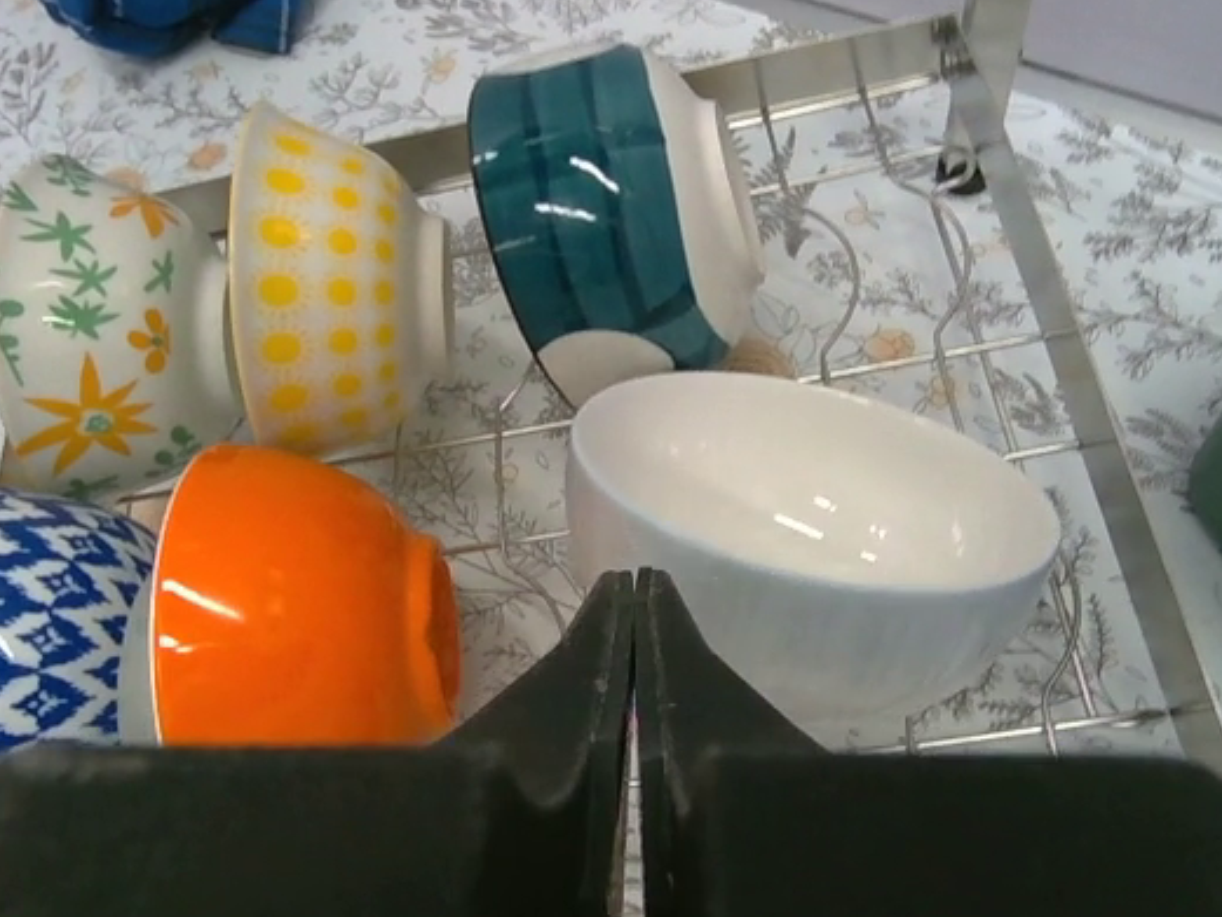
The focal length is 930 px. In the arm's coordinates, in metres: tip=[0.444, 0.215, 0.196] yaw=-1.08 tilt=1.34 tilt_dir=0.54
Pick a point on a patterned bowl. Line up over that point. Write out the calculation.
Patterned bowl: at (343, 306)
Going straight down, the gripper lands at: (740, 767)
Error right in the image ≈ -0.097 m
Error up in the image ≈ 0.111 m
Image right, in the arm's axes = (cos(yaw), sin(yaw)) = (cos(-1.08), sin(-1.08)) = (0.471, -0.882)
Image up, in the arm's axes = (-sin(yaw), cos(yaw)) = (0.882, 0.471)
Move = error right × image right + error up × image up = -0.097 × (0.471, -0.882) + 0.111 × (0.882, 0.471) = (0.052, 0.138) m
New position = tip + move = (0.444, 0.215) + (0.052, 0.138) = (0.496, 0.353) m
Distance to move = √(0.052² + 0.138²) = 0.147 m
Lined up already (within 0.02 m)? 0.147 ≥ 0.02, so no
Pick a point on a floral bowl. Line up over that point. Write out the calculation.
Floral bowl: at (113, 381)
Going straight down, the gripper lands at: (740, 767)
Error right in the image ≈ -0.174 m
Error up in the image ≈ 0.099 m
Image right, in the arm's axes = (cos(yaw), sin(yaw)) = (cos(-1.08), sin(-1.08)) = (0.471, -0.882)
Image up, in the arm's axes = (-sin(yaw), cos(yaw)) = (0.882, 0.471)
Move = error right × image right + error up × image up = -0.174 × (0.471, -0.882) + 0.099 × (0.882, 0.471) = (0.005, 0.200) m
New position = tip + move = (0.444, 0.215) + (0.005, 0.200) = (0.449, 0.415) m
Distance to move = √(0.005² + 0.200²) = 0.200 m
Lined up already (within 0.02 m)? 0.200 ≥ 0.02, so no
